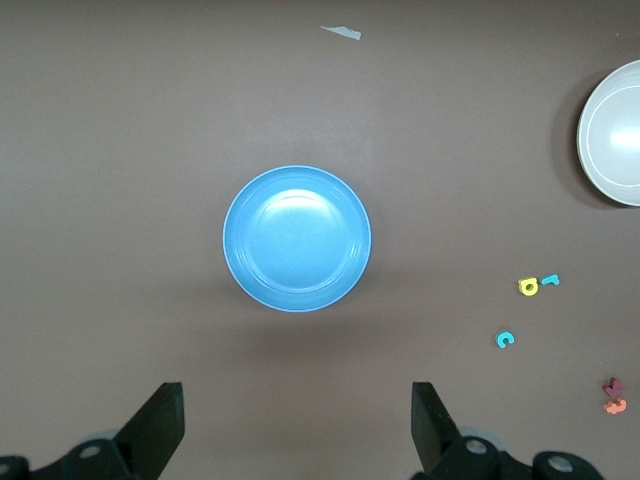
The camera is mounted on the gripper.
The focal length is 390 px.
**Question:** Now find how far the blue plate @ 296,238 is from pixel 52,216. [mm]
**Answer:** Around 334 mm, point to point.

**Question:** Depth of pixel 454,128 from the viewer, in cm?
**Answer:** Looks like 53.5 cm.

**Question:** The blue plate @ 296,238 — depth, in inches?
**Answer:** It's roughly 21.1 in from the lens.

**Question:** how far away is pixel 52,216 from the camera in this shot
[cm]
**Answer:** Estimated at 52.4 cm.

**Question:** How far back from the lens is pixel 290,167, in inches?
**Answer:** Pixel 290,167 sits about 20.0 in away.

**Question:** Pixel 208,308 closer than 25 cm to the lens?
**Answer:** no

